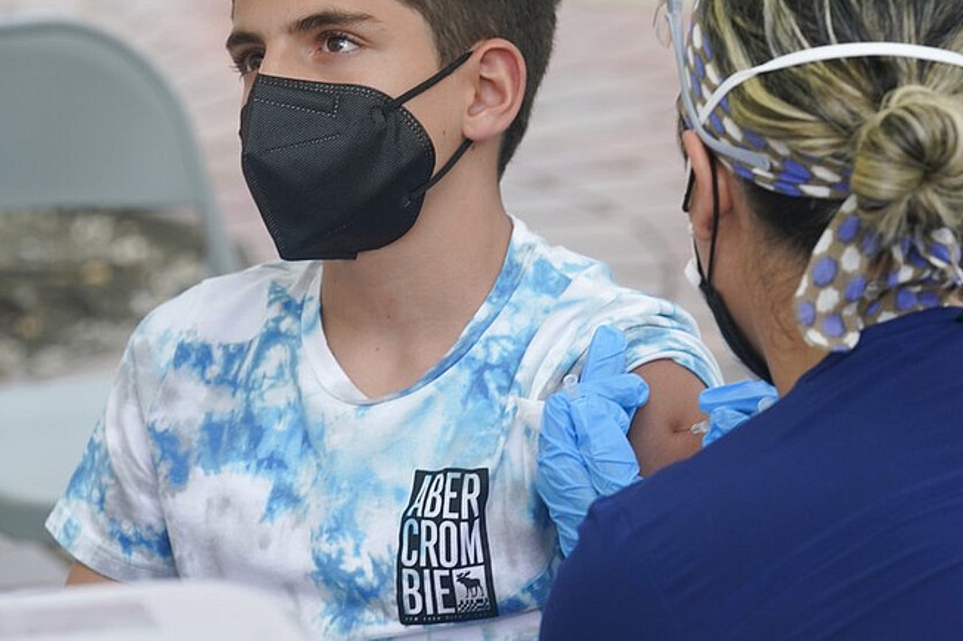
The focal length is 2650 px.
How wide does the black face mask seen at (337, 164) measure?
0.4 feet
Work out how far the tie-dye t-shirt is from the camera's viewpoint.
5.0 feet
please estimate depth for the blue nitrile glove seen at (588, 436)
4.8 feet
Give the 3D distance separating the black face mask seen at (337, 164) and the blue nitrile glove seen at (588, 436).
0.8 feet
